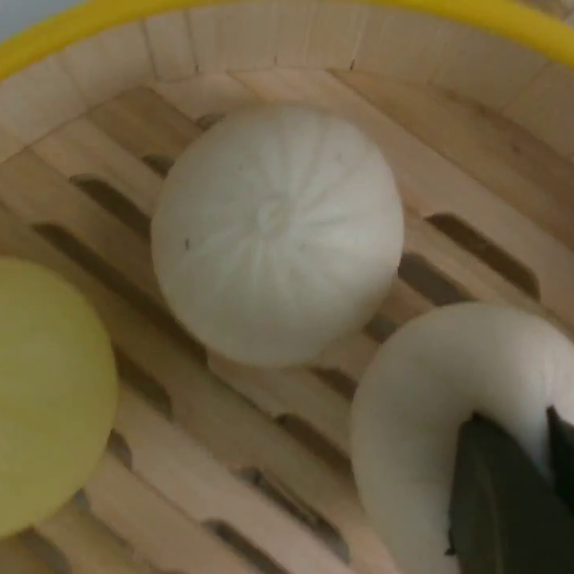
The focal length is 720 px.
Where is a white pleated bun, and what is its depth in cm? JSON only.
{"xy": [480, 359], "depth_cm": 11.4}
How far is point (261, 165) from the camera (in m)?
0.14
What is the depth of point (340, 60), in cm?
16.7
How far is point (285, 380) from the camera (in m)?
0.17
